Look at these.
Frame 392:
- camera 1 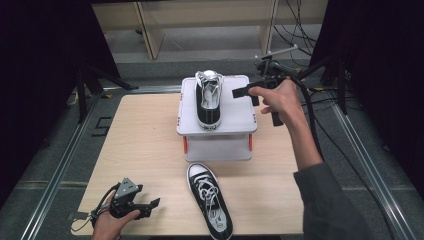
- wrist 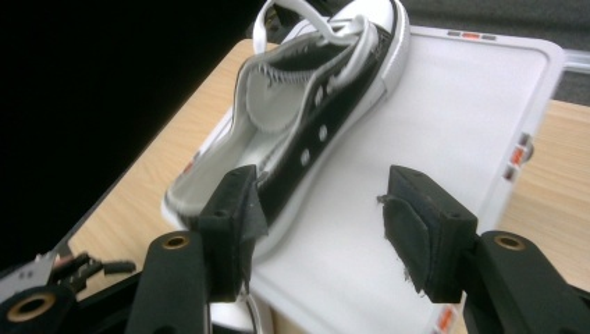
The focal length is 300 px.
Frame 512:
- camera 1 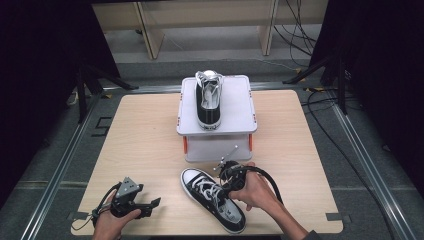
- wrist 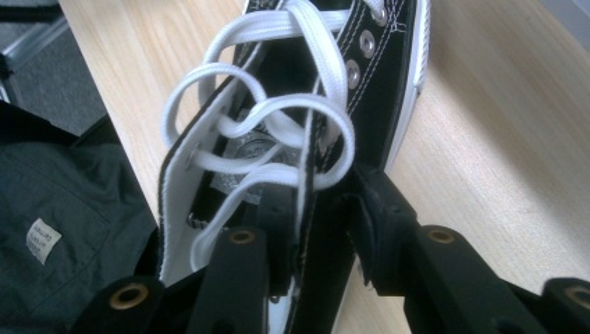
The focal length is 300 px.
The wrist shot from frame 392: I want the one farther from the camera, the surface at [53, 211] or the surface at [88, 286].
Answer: surface at [53, 211]
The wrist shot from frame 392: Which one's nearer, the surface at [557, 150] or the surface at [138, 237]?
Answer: surface at [557, 150]
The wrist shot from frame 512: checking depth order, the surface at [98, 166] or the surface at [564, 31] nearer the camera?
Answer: surface at [564, 31]
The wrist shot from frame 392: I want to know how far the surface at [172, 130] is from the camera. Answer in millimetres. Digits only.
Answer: 591
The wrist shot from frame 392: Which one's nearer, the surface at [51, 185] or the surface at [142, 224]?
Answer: surface at [142, 224]
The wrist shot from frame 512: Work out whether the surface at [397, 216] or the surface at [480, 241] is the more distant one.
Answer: surface at [480, 241]
